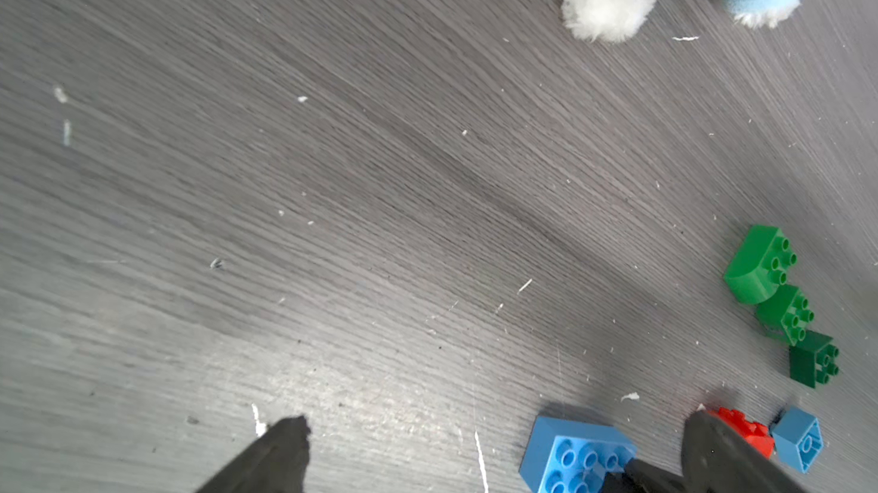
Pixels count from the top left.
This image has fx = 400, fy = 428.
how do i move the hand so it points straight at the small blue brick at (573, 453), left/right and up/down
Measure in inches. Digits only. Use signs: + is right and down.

[+1.7, +4.3]

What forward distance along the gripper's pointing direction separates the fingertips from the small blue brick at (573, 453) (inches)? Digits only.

2.8

